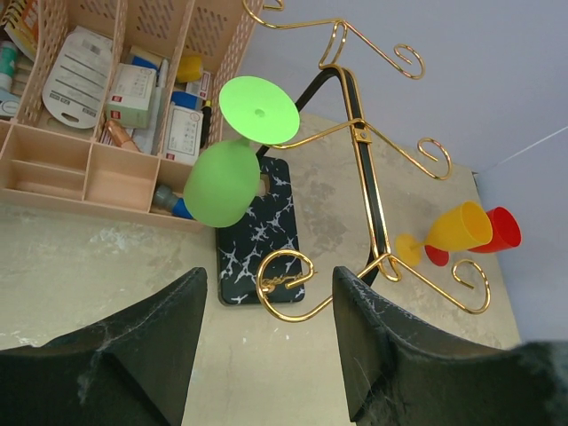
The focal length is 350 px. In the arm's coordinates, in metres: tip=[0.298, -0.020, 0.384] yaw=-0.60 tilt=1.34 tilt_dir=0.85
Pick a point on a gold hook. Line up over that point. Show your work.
Gold hook: pixel (335, 21)
Going straight down, the gripper lands at: (147, 354)
Error right in the image ≈ 0.109 m
Error up in the image ≈ 0.346 m
Image right, in the arm's axes = (cos(yaw), sin(yaw)) = (cos(-0.60), sin(-0.60)) = (0.825, -0.565)
Image up, in the arm's axes = (-sin(yaw), cos(yaw)) = (0.565, 0.825)
Move = error right × image right + error up × image up = 0.109 × (0.825, -0.565) + 0.346 × (0.565, 0.825) = (0.285, 0.224) m
Goal = tip + move = (0.298, -0.020) + (0.285, 0.224) = (0.583, 0.204) m
Distance to move = √(0.285² + 0.224²) = 0.362 m
Lined up already (within 0.02 m)? 0.362 ≥ 0.02, so no
